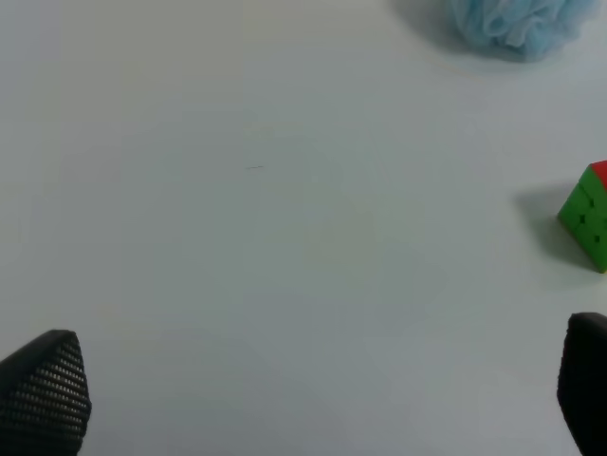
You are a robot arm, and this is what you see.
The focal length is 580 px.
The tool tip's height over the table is 25 cm.
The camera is 36 cm above the table.
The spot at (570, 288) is 0 cm above the table.
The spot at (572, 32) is 3 cm above the table.
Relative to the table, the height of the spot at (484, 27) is 4 cm.
